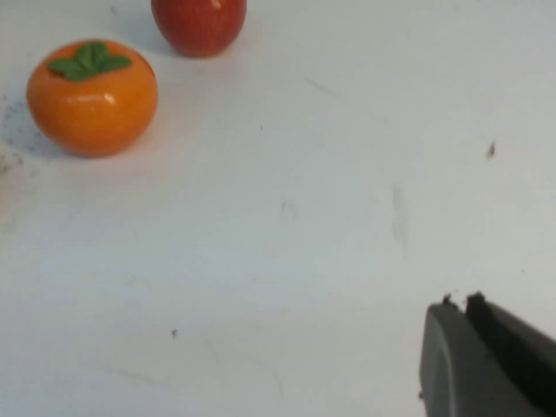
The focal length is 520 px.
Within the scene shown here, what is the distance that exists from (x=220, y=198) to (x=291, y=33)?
0.809 feet

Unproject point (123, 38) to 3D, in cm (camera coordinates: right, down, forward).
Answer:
(-14.5, -15.9, 48.9)

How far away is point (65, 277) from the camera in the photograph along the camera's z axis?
0.273 meters

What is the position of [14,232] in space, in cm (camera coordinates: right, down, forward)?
(-15.1, 1.4, 29.7)

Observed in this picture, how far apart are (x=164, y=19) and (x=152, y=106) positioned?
0.414ft

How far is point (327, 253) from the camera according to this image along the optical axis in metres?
0.291

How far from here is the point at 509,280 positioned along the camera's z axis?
28.1 centimetres

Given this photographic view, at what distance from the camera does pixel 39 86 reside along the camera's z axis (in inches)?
12.60

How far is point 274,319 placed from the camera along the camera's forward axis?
0.257 metres

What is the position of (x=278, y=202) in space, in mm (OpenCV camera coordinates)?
(1, -4, 323)

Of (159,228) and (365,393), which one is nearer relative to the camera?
(365,393)

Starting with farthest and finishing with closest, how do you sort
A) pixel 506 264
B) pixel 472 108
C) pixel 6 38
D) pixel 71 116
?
pixel 6 38, pixel 472 108, pixel 71 116, pixel 506 264

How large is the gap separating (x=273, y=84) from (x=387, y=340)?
25.0 cm

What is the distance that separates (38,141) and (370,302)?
10.00 inches

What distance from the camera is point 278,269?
0.282 m

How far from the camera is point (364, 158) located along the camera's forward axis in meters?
0.358

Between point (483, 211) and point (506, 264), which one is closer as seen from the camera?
point (506, 264)

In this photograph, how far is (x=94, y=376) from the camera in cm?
23.1

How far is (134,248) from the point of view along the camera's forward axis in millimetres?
290

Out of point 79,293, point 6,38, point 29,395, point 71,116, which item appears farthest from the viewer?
point 6,38

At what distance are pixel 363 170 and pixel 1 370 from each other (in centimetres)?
23.6

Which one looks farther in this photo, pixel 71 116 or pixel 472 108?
pixel 472 108

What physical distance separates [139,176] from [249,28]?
0.791ft
